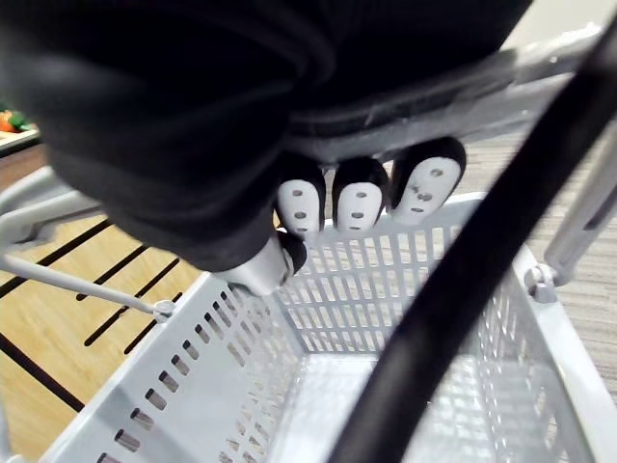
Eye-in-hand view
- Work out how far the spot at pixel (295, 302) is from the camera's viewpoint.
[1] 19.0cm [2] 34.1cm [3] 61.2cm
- [2]
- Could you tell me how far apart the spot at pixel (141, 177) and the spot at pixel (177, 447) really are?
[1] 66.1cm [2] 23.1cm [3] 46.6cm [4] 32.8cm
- [2]
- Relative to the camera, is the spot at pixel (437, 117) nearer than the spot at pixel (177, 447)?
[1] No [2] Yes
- [2]
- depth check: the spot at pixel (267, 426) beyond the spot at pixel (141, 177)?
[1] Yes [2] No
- [1]
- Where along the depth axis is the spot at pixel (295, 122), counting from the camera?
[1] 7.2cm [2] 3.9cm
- [1]
